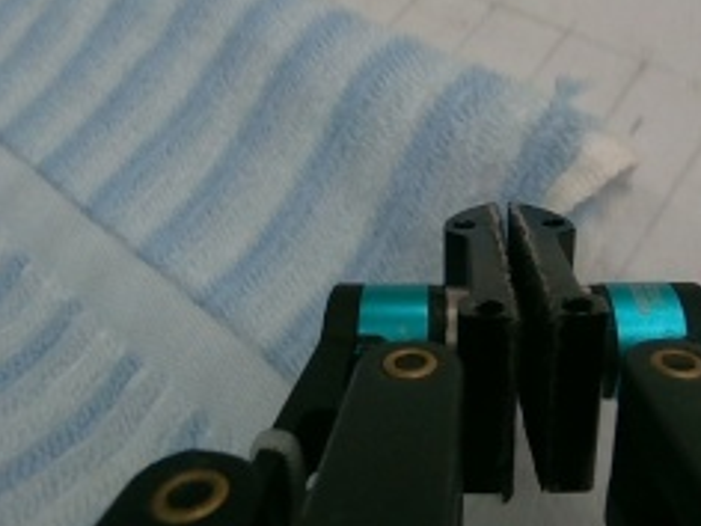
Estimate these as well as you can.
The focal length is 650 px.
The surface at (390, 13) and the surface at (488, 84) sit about 3.8cm from each other.
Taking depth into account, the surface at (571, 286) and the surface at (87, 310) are 10.3cm apart.
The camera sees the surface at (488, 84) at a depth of 13.5cm.
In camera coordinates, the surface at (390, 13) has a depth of 15.8cm.
